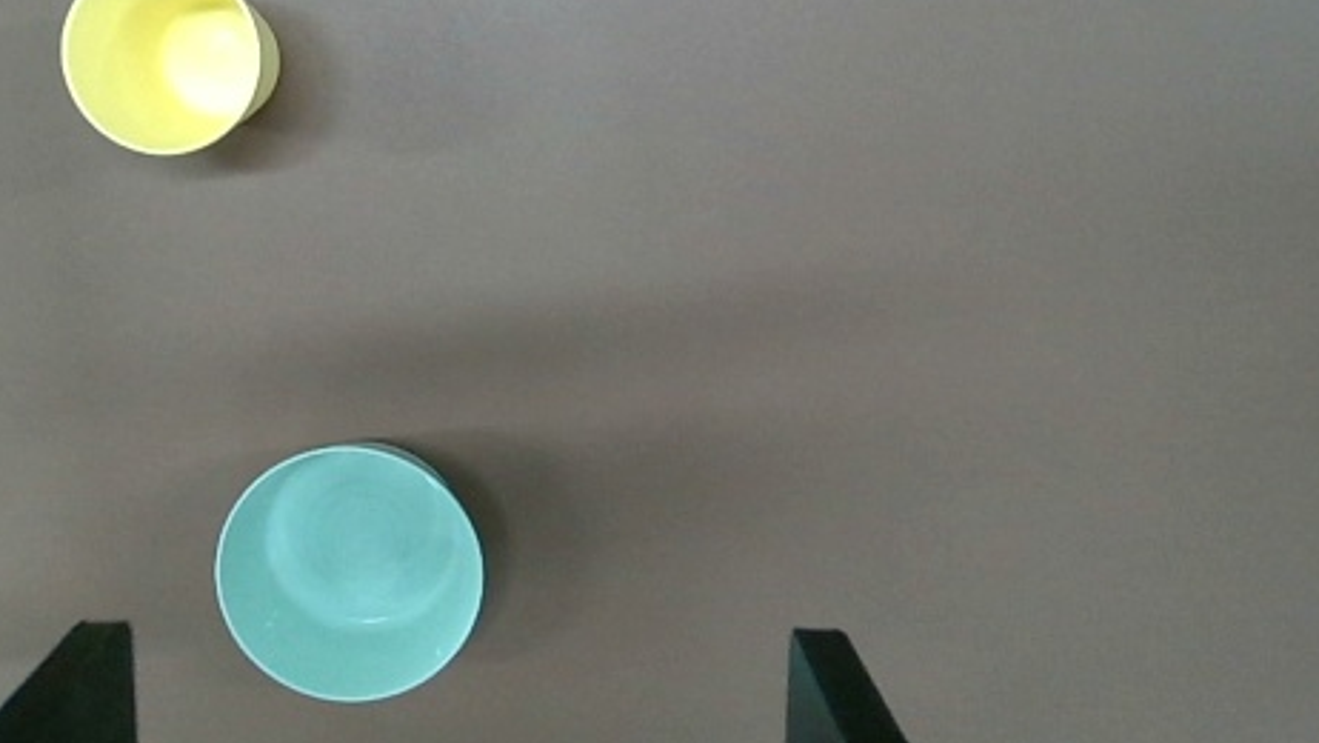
Query: Which is longer, physically speaking: the yellow cup or the mint-green bowl near <346, 550>?
Result: the mint-green bowl
Query: Within the camera frame, is the mint-green bowl near <346, 550> situated up or down from the yellow cup?
Result: down
Query: Which way sideways should the yellow cup move so that it sits halfway across the photo horizontally?
Result: right
